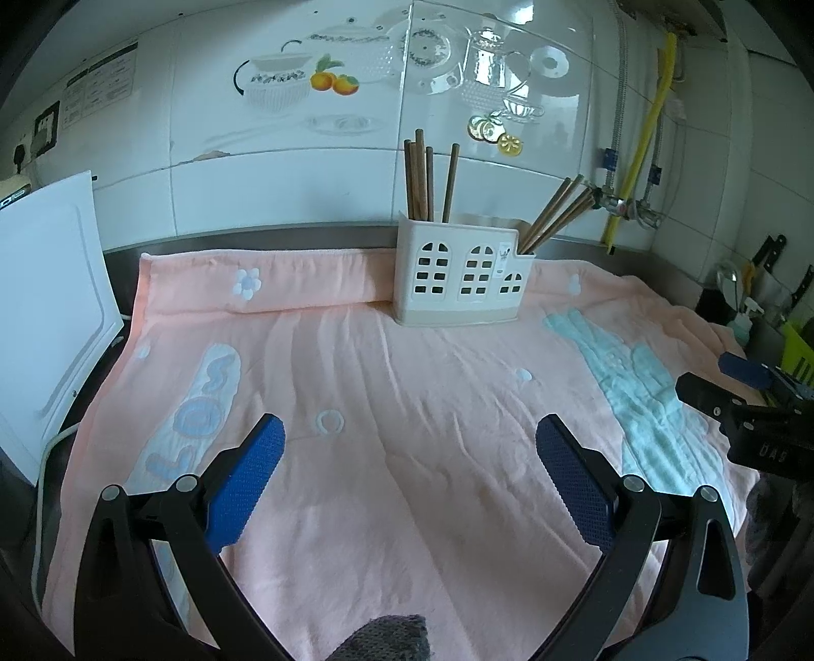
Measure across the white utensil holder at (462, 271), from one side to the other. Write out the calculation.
Actual span ≈ 15.7 cm
Opposite edges: (464, 214), (464, 324)
Span in pixels = 324 - 214 = 110 px
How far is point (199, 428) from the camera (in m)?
0.238
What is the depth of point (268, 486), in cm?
20.6
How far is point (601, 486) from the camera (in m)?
0.064
